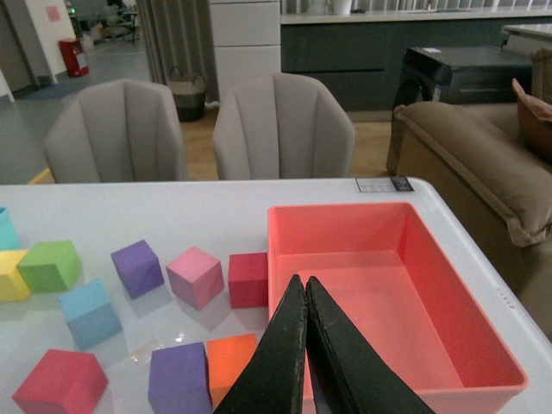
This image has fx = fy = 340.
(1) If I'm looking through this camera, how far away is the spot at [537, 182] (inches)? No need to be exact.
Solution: roughly 37 in
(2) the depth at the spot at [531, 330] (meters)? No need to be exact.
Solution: roughly 0.50 m
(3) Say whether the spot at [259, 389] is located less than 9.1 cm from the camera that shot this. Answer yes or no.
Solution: yes
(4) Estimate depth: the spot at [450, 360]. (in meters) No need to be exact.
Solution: roughly 0.45 m
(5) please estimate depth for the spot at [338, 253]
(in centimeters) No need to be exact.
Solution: roughly 64 cm
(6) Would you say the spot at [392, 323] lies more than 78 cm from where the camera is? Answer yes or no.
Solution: no
